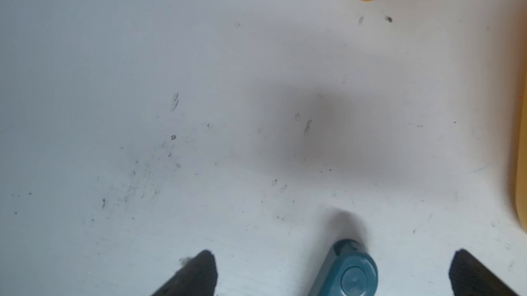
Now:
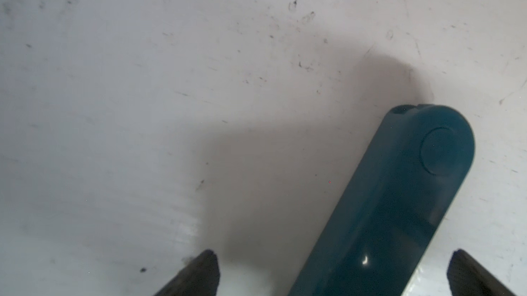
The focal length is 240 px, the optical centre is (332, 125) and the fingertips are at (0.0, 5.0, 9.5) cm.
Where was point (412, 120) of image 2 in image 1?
[336, 261]
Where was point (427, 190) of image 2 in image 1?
out of view
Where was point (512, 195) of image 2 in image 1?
out of view
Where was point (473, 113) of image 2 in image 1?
[394, 241]
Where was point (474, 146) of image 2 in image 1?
[377, 277]
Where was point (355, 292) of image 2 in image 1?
out of view
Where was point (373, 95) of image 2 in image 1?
[324, 233]
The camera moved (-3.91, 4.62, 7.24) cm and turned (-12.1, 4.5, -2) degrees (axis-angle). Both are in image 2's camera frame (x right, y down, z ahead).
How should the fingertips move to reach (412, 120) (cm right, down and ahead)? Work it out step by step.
In image 1: (336, 261)
Lens distortion: small
Corrected for the turn = (336, 261) rotated by (12.1, -4.5, 2) degrees = (314, 200)
Disparity in x = 314 - 412 = -98 px
Pixels from centre = 314 - 332 = -18 px
Depth = (focal length × move right - pixels from centre × move ahead) / disparity = (240 × (-3.91) - (-18) × 7.24) / (-98) = (-938.4 - (-130.32)) / (-98) = -808.08 / (-98) = 8.2 cm
Right of the camera = (x - centre x) × depth / focal length = (412 - 332) × 8.2 / 240 = 2.7 cm
Down from the camera = (y - centre y) × depth / focal length = (120 - 125) × 8.2 / 240 = -0.2 cm
Offset = (right, down, depth) - fingertips = (2.7, -0.2, 8.2) - (0.0, 5.0, 9.5) = (2.7, -5.2, -1.3) cm
Between the fingers? no
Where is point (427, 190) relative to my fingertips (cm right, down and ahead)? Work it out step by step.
In image 1: out of view, so can't triangulate
Depth by eye ≈ 8.7 cm
Right of the camera ≈ 3.5 cm
Down from the camera ≈ 2.2 cm
Offset = (right, down, depth) - fingertips = (3.5, 2.2, 8.7) - (0.0, 5.0, 9.5) = (3.5, -2.8, -0.8) cm
Between the fingers? no
